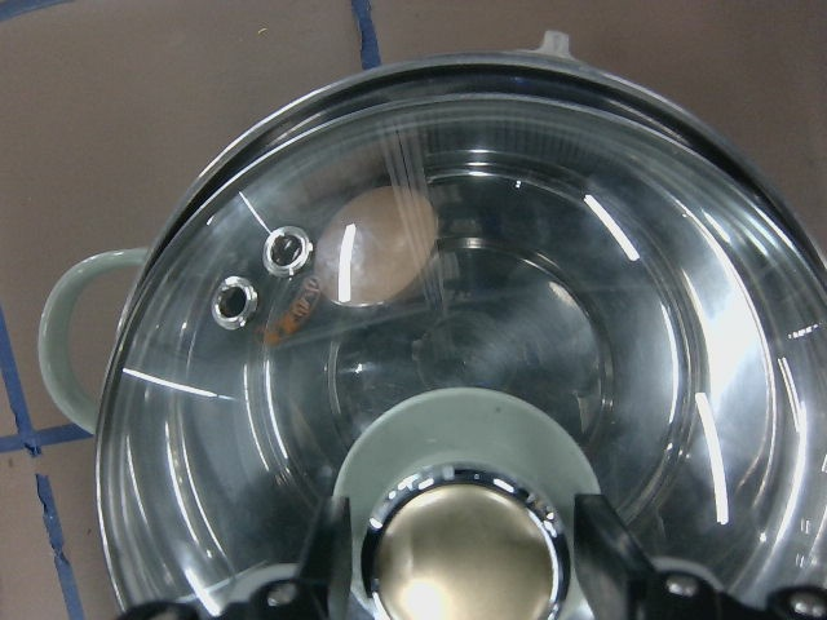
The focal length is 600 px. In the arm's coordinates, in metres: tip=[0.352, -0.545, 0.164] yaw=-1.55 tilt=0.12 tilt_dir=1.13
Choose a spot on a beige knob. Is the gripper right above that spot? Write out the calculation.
Beige knob: at (465, 548)
Going straight down, the gripper lands at: (461, 530)
Offset right in the picture ≈ 0.001 m
Offset up in the picture ≈ 0.006 m, ignoring height (the point only appears below the landing spot because of the viewpoint)
Picture right, in the arm's axes = (cos(yaw), sin(yaw)) = (cos(-1.55), sin(-1.55)) = (0.021, -1.000)
Picture up, in the arm's axes = (-sin(yaw), cos(yaw)) = (1.000, 0.021)
Move = offset right × picture right + offset up × picture up = 0.001 × (0.021, -1.000) + 0.006 × (1.000, 0.021) = (0.006, -0.001) m
New position = tip + move = (0.352, -0.545) + (0.006, -0.001) = (0.358, -0.546) m
Distance to move = √(0.006² + (-0.001)²) = 0.006 m
Lined up (within 0.02 m)? 0.006 < 0.02, so yes
